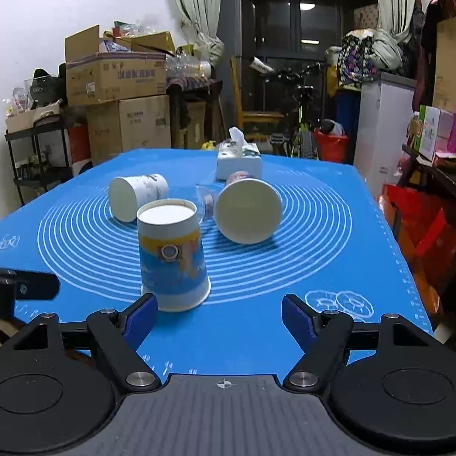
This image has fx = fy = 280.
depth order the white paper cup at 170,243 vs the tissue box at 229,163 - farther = tissue box
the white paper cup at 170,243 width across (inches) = 2.2
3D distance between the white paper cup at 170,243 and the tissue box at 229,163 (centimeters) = 35.6
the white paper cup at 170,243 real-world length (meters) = 0.102
